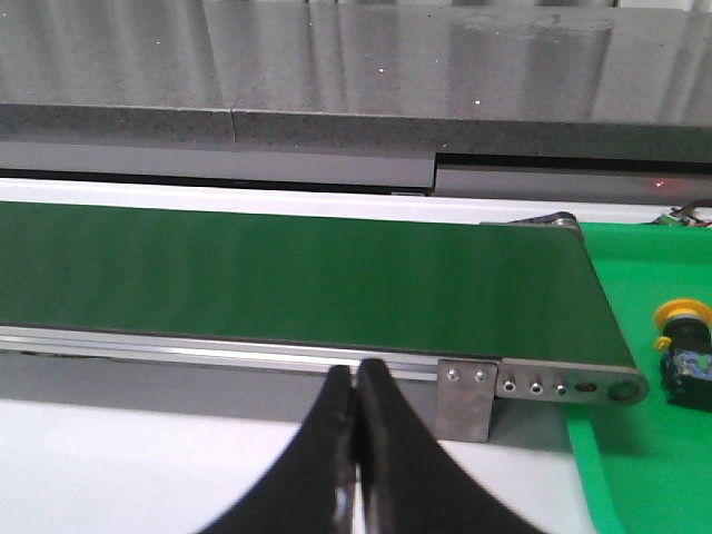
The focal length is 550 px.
Prompt: What's the distance from my viewpoint to the spot at <668, 371>? Reply in plain English.
Response: It's roughly 377 millimeters from the lens.

Prompt: Is the distance from the camera to the spot at <325, 458> greater than the distance to the spot at <678, 345>? Answer yes or no.
Response: No.

Prompt: how far is the spot at <147, 397> from the spot at <19, 453> in real life
Reply in plain English.
Response: Best guess: 80 millimeters.

Prompt: What is the distance between the camera and the spot at <503, 128>? Reply in plain English.
Response: Looks like 557 millimeters.

Prompt: Say which is nearer to the lens: the spot at <147, 397> or the spot at <266, 94>. Reply in plain English.
Response: The closer one is the spot at <147, 397>.

Prompt: What distance is there between the spot at <325, 458> and the spot at <266, 94>? Reply in plain English.
Response: Roughly 591 millimeters in a straight line.

Prompt: From this vantage point, how far off is the spot at <19, 453>? Reply in plain English.
Response: 348 millimeters.

